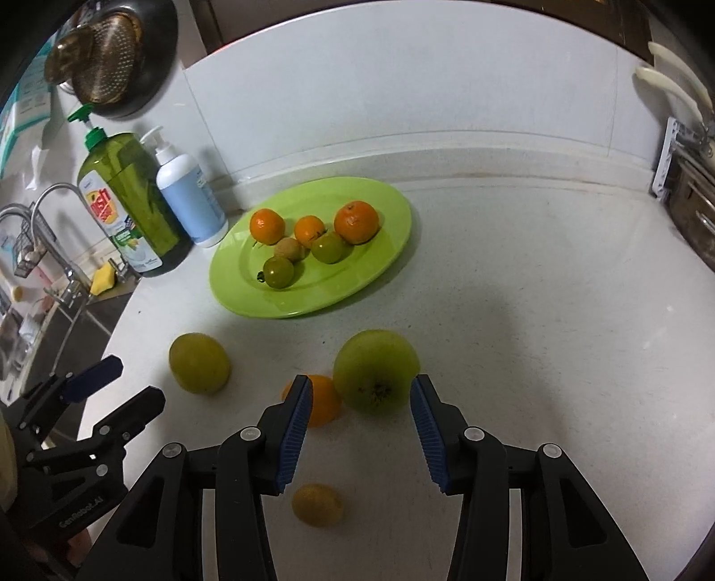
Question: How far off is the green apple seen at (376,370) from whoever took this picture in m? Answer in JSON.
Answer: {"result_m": 0.139}

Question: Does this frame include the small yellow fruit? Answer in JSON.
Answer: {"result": true}

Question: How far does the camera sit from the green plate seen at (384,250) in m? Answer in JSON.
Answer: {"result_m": 0.231}

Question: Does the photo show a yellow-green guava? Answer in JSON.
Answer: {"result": true}

